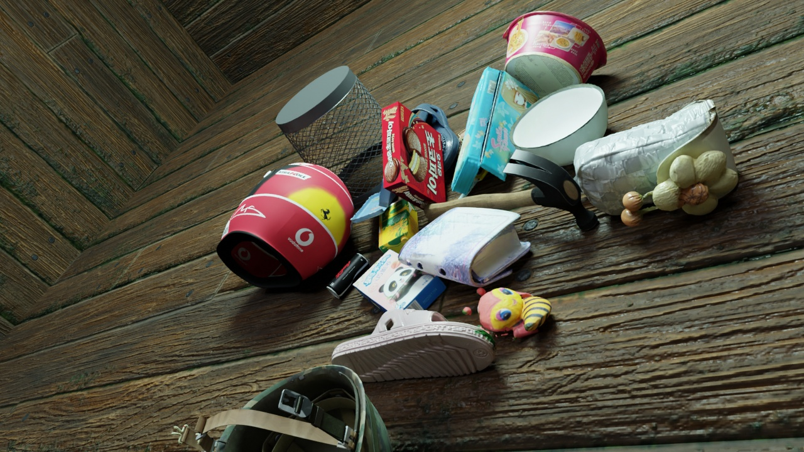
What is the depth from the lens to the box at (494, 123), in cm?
100.2
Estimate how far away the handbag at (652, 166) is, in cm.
69.0
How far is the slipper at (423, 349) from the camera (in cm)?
73.4
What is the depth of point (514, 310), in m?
0.681
